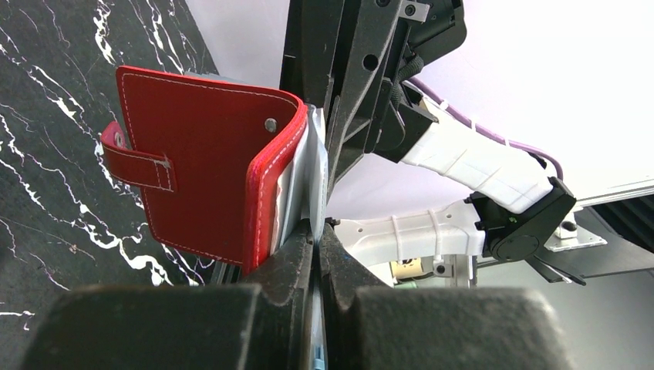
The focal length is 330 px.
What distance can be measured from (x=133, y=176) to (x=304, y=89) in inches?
3.72

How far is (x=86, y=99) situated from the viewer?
28.0 cm

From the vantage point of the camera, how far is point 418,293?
0.034m

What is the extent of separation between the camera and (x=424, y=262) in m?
1.004

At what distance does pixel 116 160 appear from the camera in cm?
15.2

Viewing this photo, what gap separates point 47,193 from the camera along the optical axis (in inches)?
8.95

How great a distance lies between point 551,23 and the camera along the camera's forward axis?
0.541 meters

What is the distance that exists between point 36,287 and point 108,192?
0.307 ft

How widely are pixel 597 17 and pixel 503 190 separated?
0.399m

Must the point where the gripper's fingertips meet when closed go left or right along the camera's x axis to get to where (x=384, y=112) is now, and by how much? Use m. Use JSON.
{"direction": "right", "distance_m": 0.044}

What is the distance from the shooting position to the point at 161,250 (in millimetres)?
330

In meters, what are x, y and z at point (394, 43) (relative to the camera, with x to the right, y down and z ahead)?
(0.046, -0.090, 0.206)

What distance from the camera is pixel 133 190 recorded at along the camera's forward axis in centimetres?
31.0

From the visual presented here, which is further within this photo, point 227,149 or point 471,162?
point 471,162

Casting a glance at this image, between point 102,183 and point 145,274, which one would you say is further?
point 145,274

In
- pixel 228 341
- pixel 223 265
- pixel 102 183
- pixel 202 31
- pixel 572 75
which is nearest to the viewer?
pixel 228 341

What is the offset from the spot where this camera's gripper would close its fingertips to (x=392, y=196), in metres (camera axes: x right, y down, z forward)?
(0.173, 0.001, 0.641)

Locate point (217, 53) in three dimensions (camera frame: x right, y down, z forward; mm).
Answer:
(-178, -233, 573)

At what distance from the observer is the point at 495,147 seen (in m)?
0.364

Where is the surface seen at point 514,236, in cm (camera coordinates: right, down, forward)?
(23.8, 5.9, 40.7)

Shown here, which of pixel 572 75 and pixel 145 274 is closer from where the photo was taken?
pixel 145 274

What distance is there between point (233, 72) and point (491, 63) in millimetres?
460

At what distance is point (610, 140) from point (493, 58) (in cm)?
33.5

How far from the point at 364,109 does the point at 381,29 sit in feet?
0.150

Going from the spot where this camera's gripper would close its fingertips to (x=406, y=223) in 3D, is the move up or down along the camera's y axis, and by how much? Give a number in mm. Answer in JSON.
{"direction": "down", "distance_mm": 28}

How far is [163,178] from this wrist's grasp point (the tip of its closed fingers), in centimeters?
7.6

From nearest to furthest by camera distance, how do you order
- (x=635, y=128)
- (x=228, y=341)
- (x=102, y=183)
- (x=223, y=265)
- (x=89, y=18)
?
(x=228, y=341) → (x=102, y=183) → (x=89, y=18) → (x=223, y=265) → (x=635, y=128)
